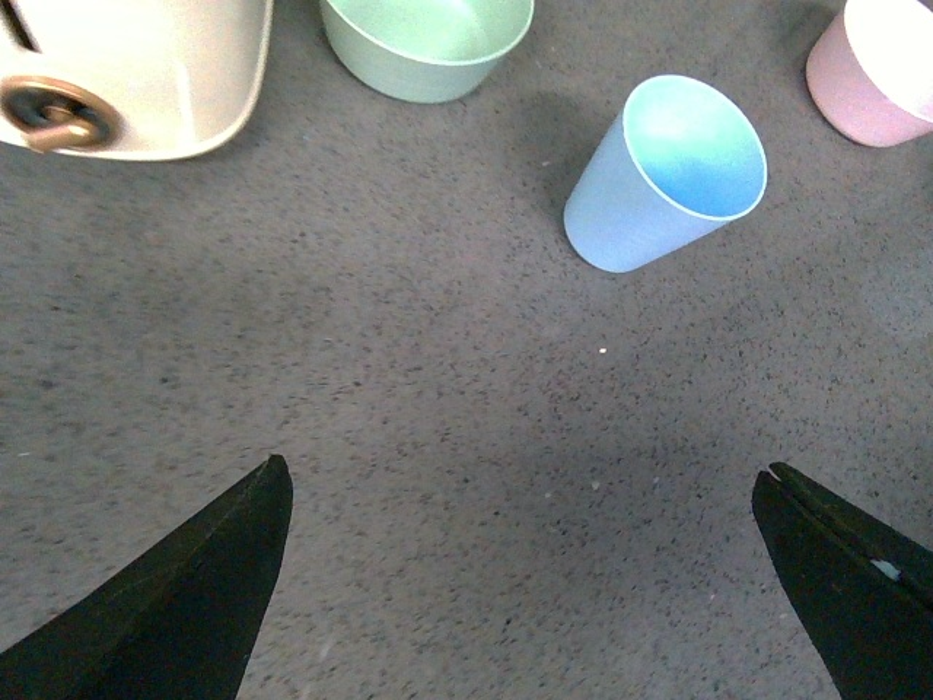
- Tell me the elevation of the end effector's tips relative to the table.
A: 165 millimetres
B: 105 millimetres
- A
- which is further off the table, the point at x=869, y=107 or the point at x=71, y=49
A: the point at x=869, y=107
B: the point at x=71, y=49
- B
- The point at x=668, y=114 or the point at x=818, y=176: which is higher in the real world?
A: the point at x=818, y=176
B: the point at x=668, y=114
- B
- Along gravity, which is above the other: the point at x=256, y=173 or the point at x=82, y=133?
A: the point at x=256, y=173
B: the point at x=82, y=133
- B
